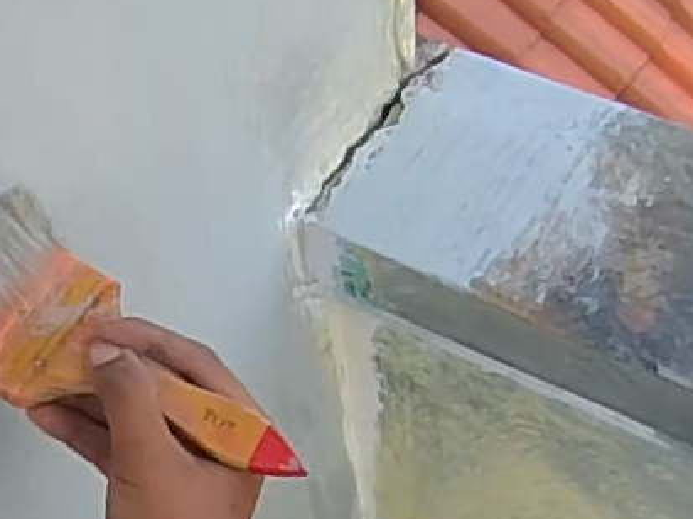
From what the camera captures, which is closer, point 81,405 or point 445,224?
point 81,405

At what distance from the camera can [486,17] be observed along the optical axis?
233.9cm

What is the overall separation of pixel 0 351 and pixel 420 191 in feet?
1.168

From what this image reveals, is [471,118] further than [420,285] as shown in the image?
Yes

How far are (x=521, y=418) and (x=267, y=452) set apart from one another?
0.446 meters

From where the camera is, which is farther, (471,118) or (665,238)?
(471,118)

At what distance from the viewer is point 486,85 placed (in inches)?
31.04

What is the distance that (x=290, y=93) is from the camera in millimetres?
647

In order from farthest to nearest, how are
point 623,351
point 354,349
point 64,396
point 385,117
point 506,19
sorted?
point 506,19, point 354,349, point 385,117, point 623,351, point 64,396

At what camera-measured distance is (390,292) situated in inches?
27.87

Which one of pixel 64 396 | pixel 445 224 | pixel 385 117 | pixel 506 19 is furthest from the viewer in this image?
pixel 506 19

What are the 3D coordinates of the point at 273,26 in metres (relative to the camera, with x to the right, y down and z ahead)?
(-0.042, -0.138, 0.604)

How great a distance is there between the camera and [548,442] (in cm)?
82.8

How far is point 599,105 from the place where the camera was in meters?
0.766

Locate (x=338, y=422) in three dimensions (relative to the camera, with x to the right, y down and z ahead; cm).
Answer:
(-0.7, 15.4, 95.2)

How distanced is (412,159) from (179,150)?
214 mm

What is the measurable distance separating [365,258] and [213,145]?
5.82 inches

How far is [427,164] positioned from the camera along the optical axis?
2.423ft

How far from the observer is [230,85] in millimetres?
594

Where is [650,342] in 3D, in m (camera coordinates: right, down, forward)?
(0.194, 0.053, 0.627)

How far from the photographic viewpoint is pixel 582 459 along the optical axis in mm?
816

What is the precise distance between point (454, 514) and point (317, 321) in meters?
0.336

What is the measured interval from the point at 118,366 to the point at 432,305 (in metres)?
0.301
